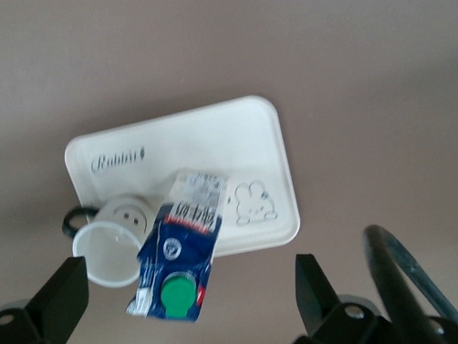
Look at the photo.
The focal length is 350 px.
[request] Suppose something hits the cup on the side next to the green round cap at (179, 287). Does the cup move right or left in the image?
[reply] left
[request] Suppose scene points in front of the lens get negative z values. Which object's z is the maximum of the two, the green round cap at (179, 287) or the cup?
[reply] the green round cap
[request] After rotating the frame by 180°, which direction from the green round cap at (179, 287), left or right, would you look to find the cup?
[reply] right
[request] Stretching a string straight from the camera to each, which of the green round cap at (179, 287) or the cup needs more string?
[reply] the cup
